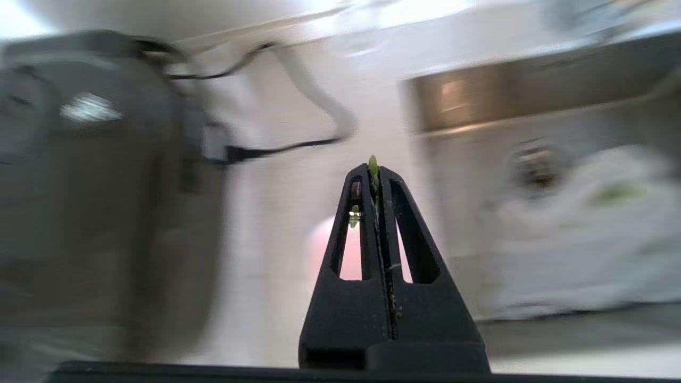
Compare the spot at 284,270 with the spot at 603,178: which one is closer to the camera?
The spot at 284,270

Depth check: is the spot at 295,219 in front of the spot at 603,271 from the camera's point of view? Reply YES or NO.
YES

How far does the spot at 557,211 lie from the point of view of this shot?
0.619 m

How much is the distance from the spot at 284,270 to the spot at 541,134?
0.568 m

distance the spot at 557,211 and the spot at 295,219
0.478 m

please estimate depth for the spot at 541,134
0.681 m

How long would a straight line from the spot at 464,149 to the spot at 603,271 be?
0.323 m

